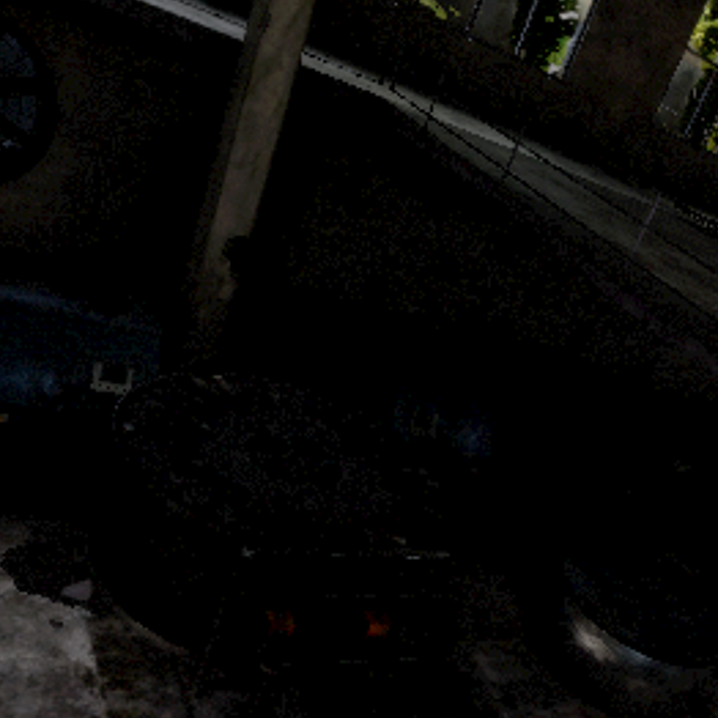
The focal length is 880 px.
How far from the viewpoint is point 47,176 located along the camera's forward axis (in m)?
13.0

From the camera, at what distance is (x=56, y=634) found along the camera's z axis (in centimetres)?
719

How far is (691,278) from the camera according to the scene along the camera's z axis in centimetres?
835

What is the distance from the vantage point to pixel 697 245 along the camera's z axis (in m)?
11.1

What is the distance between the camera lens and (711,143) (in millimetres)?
26686

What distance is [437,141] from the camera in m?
9.99

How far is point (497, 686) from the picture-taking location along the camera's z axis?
26.6ft
